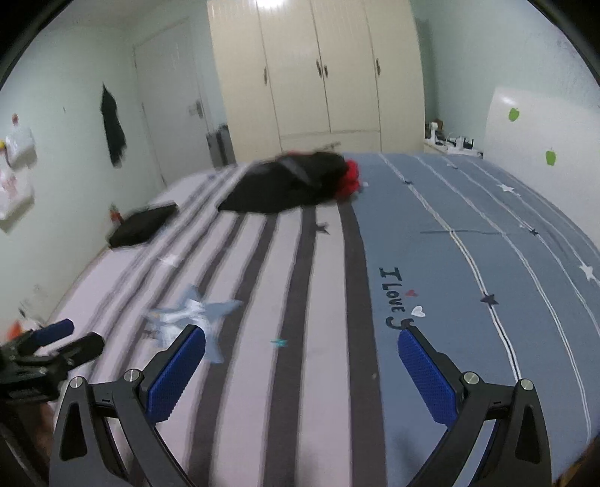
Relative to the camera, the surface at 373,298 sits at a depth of 364 mm.
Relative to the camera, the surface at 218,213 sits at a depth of 718 mm.
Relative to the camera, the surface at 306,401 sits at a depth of 250 mm.
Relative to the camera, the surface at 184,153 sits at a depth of 2169 mm.
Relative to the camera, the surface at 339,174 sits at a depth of 627 mm.
